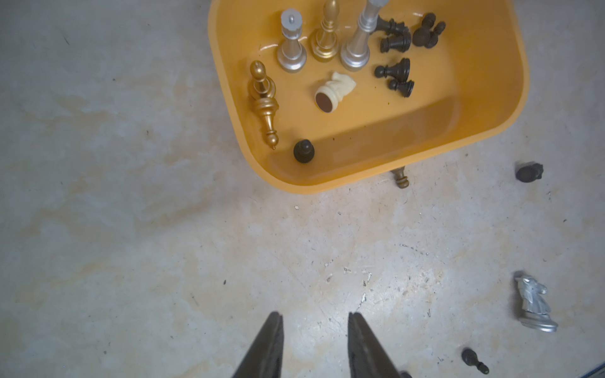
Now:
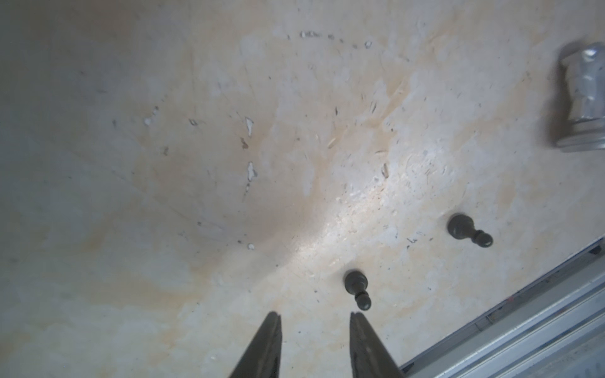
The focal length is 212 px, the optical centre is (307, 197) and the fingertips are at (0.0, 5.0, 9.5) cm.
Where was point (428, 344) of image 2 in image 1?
out of view
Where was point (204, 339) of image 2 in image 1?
out of view
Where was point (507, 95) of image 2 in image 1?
[490, 288]
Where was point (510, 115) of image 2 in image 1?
[493, 298]
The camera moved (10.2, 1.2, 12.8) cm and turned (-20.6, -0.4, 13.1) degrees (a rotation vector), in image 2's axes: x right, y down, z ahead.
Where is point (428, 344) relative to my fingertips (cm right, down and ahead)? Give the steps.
Same point in image 1: out of view, so can't triangulate
Depth by eye ~ 16.8 cm
Right of the camera ~ 9.6 cm
Down from the camera ~ 10.9 cm
Offset = (right, down, depth) - fingertips = (9.6, 10.9, 16.8) - (0.0, 5.0, 9.5) = (9.6, 5.9, 7.3) cm
Between the fingers? no
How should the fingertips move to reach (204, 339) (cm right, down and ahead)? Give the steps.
Same point in image 1: out of view, so can't triangulate
Depth by eye ~ 13.9 cm
Right of the camera ~ -6.8 cm
Down from the camera ~ 8.8 cm
Offset = (right, down, depth) - fingertips = (-6.8, 8.8, 13.9) - (0.0, 5.0, 9.5) = (-6.8, 3.8, 4.4) cm
Between the fingers? no
